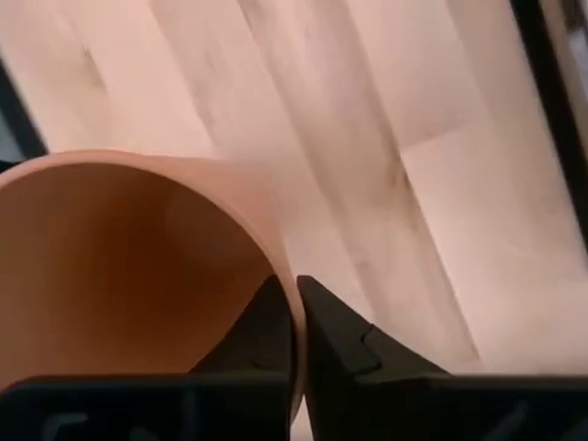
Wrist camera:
Query: So how far away from us is point (518, 279) in this picture, in centimeters? Number only.
Result: 21.4
Query: For this image, is point (576, 350) less than 9.8 cm away from the camera? Reply YES or NO.
Result: NO
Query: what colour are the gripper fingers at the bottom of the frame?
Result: The gripper fingers are black.
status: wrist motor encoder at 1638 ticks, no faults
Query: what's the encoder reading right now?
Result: The wrist motor encoder reads 1638 ticks.
Query: Is the gap between the camera and point (221, 80) smaller than 30 cm? Reply YES or NO.
Result: YES
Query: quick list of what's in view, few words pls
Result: Orange cup, wooden surface, black gripper fingers
Query: Estimate how far from the lens the orange cup at (104, 265) is. Measure in centimeters. Number only.
Result: 14.3
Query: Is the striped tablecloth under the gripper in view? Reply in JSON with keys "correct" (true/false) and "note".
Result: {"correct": false, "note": "The surface is bare wood planks, not a striped tablecloth."}
